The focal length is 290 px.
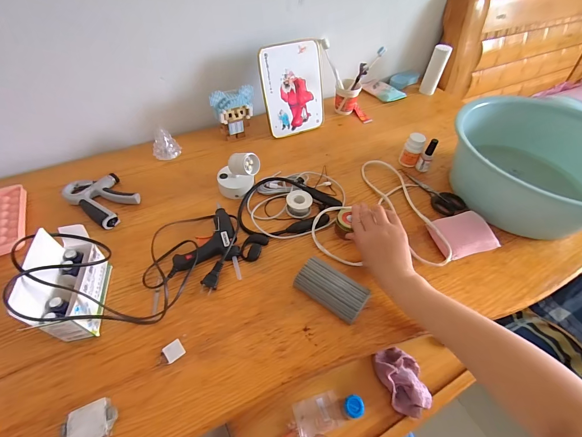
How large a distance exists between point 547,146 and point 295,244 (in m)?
0.648

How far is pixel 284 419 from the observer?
44.3 cm

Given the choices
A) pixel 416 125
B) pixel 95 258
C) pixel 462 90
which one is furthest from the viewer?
pixel 462 90

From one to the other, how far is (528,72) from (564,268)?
3.257ft

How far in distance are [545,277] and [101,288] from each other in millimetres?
727

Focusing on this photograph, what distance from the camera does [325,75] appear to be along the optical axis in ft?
2.560

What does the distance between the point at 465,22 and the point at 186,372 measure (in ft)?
3.638

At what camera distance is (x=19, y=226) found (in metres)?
0.504

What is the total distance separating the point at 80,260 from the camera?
42.6cm

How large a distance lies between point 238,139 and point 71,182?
1.204 ft

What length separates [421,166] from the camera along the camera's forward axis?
66.0 cm

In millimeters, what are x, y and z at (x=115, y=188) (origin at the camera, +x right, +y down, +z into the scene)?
(-357, -61, 584)

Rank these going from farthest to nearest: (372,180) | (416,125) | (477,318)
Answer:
1. (416,125)
2. (372,180)
3. (477,318)

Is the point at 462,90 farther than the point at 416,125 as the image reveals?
Yes

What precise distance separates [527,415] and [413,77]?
0.943 m

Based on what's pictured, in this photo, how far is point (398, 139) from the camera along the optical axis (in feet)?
2.451

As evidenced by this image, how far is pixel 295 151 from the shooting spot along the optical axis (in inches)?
28.49

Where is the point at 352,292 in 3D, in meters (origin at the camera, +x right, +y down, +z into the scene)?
(0.092, 0.111, 0.432)

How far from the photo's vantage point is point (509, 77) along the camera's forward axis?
106.8 cm

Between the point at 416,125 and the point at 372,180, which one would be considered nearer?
the point at 372,180

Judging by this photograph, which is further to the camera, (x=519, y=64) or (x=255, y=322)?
(x=519, y=64)

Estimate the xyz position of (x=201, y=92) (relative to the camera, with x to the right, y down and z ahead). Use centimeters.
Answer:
(-22.6, -32.1, 73.2)

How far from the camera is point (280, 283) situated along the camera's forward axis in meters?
0.476
